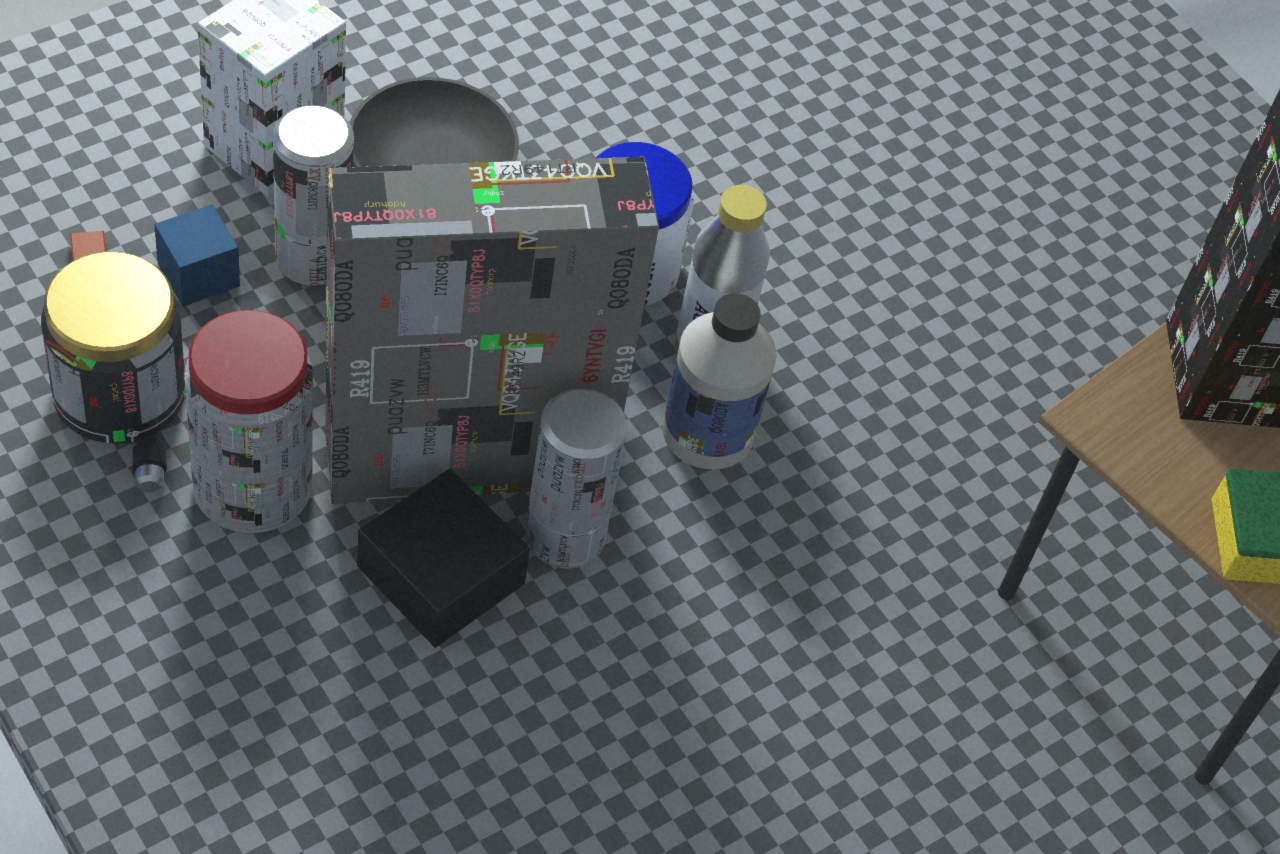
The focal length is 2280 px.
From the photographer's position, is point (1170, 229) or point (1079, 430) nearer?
point (1079, 430)

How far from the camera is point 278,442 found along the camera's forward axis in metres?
1.401

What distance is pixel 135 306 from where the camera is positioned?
4.745 ft

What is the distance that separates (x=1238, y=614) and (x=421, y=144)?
2.209 ft

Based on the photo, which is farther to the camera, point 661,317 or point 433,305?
point 661,317

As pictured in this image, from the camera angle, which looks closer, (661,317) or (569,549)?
(569,549)

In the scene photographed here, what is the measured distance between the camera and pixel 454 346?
1.380 metres

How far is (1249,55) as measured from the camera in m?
3.093

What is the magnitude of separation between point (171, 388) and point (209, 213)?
0.489 ft

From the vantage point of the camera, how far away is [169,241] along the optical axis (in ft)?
5.108

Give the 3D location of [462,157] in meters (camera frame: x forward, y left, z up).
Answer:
(1.685, 0.131, 0.199)

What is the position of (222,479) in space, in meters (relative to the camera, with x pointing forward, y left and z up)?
(1.428, 0.261, -0.033)

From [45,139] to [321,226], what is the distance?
0.249 m

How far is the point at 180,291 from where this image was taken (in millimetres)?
1568

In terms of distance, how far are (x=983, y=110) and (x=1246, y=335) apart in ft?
1.700

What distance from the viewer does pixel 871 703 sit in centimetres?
146.1

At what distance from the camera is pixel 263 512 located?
4.778 feet
